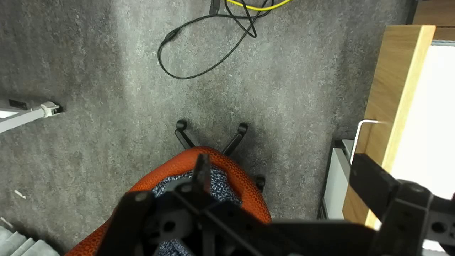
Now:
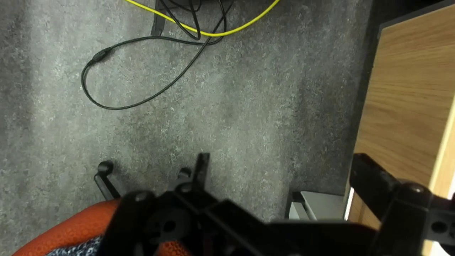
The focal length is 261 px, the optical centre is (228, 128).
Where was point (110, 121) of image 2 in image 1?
[181, 88]
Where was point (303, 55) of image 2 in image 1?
[345, 18]
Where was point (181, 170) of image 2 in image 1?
[240, 125]
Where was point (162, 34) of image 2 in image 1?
[218, 12]
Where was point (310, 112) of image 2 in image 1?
[351, 71]
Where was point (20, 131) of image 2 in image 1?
[117, 99]
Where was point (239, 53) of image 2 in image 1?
[285, 22]
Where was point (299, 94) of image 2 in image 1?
[342, 55]
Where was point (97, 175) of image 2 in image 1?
[177, 130]
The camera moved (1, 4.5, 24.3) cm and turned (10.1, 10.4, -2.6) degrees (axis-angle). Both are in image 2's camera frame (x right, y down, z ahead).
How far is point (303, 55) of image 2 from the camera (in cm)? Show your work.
Match in image 1: (345, 18)
Lens distortion: small
With the camera's turn undone = (345, 18) rotated by (-10.1, -10.4, 2.6) degrees = (291, 78)
Disparity in y = 78 - 55 = 23 px
Pixels from centre = 78 - 128 = -50 px
Depth = (focal length * move down - pixels from centre * move ahead) / disparity = (261 * 4.5 - (-50) * 24.3) / 23 = (1174.5 - (-1215)) / 23 = 2389.5 / 23 = 103.9 cm
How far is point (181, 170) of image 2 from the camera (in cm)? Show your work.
Match in image 1: (240, 125)
Lens distortion: small
With the camera's turn undone = (240, 125) rotated by (-10.1, -10.4, 2.6) degrees = (191, 171)
Disparity in x = 191 - 181 = 10 px
Pixels from centre = 191 - 228 = -37 px
Depth = (focal length * move right - pixels from centre * move ahead) / disparity = (261 * 1 - (-37) * 24.3) / 10 = (261 - (-899.1)) / 10 = 1160.1 / 10 = 116.0 cm
